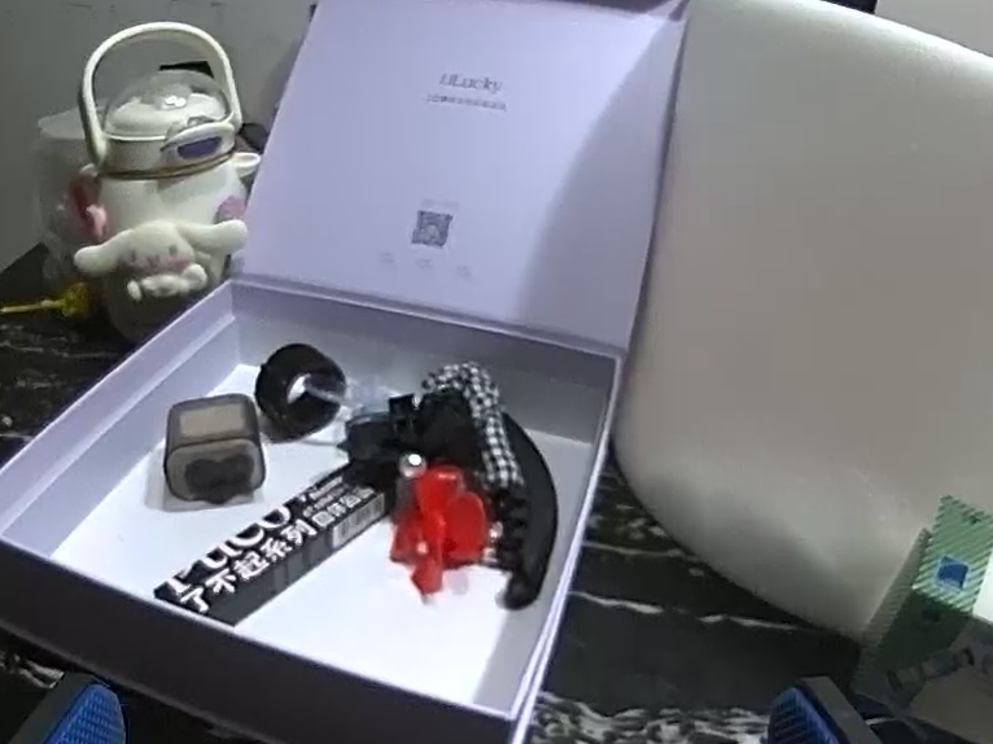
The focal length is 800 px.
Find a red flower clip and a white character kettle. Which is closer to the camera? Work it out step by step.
Red flower clip: pixel (437, 533), depth ≈ 32.6 cm
White character kettle: pixel (165, 187), depth ≈ 40.4 cm
Depths: 32.6 < 40.4
Closer to the camera: red flower clip
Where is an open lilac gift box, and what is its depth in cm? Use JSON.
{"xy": [257, 717], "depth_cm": 26.1}
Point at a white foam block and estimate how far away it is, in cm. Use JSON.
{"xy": [892, 341], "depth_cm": 26.0}
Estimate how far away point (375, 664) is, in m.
0.298
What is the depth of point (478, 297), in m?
0.402
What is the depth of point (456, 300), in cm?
40.5
